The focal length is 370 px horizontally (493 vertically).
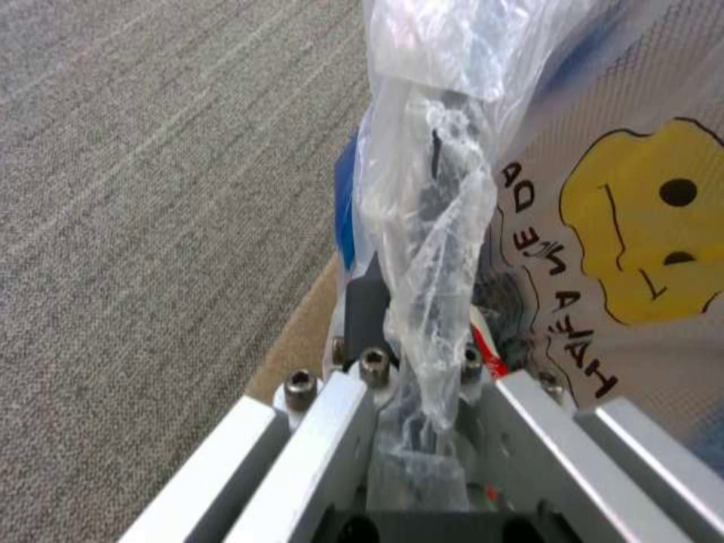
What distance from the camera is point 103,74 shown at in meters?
0.498

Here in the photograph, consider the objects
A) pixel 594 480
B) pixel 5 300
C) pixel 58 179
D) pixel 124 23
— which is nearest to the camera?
pixel 594 480

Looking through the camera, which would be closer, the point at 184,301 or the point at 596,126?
the point at 596,126

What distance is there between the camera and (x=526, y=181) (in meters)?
0.219

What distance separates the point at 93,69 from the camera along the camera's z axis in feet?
1.635

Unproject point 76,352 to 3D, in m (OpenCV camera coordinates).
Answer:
(-0.289, 0.060, 0.365)

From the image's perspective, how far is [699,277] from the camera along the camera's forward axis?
0.590ft

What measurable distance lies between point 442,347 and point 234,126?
496mm

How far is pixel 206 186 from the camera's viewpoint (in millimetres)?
470

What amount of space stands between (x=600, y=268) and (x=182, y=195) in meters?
0.446

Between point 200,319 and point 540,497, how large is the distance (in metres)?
0.396

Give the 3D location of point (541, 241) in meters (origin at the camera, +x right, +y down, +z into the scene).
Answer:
(0.115, -0.016, 0.234)

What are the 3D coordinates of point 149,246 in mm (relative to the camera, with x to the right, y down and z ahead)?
(-248, -24, 423)

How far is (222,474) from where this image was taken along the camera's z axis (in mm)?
69

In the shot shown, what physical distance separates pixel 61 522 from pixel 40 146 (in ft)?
1.082

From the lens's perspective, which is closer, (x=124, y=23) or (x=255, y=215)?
(x=255, y=215)

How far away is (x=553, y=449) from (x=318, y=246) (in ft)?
1.371

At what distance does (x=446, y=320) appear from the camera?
99mm

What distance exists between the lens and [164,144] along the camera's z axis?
479 millimetres

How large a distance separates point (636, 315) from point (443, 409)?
0.565 feet

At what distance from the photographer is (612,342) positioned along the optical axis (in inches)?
8.58

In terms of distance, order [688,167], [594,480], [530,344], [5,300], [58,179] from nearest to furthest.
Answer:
1. [594,480]
2. [688,167]
3. [530,344]
4. [5,300]
5. [58,179]

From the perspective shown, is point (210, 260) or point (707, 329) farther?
point (210, 260)
